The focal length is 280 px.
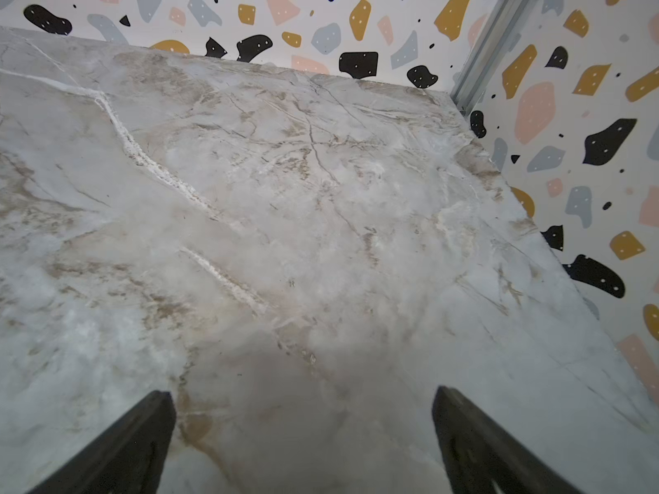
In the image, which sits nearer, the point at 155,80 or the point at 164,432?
the point at 164,432

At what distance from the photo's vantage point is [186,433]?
0.122 m

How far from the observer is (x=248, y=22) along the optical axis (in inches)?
13.60

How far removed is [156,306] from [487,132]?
1.509ft

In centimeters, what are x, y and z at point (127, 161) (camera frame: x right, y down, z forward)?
(-16.1, -6.3, 20.6)

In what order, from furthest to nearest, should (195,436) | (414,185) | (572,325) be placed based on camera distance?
1. (414,185)
2. (572,325)
3. (195,436)

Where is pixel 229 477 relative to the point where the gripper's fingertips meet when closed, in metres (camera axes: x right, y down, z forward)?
(-0.036, 0.044, 0.023)

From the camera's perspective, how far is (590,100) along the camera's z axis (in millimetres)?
299

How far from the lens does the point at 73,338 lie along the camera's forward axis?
0.431 ft

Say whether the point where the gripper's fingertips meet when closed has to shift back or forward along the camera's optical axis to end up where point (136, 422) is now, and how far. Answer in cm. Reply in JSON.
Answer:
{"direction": "back", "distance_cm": 2.2}

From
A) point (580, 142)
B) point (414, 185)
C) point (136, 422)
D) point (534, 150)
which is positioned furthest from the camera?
point (534, 150)

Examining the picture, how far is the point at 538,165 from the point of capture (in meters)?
0.346

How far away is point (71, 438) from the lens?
0.364ft

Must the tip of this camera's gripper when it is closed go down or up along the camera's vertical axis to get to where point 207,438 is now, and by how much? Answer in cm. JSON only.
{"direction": "down", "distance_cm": 3.2}

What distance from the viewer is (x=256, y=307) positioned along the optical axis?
0.540 feet

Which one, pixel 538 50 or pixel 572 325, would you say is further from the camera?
pixel 538 50

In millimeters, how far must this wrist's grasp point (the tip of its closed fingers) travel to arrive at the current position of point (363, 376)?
69

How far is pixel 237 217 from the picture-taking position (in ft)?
0.655

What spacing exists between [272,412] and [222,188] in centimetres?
15.4

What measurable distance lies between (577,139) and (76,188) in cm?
45.7

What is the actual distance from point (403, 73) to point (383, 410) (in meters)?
0.427

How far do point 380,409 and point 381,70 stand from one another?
0.418m

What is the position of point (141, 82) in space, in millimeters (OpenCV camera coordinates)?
(-197, -160, 271)

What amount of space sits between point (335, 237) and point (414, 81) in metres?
0.341

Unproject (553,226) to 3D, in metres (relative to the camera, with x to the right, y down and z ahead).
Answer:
(0.243, -0.021, 0.327)

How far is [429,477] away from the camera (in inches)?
5.42
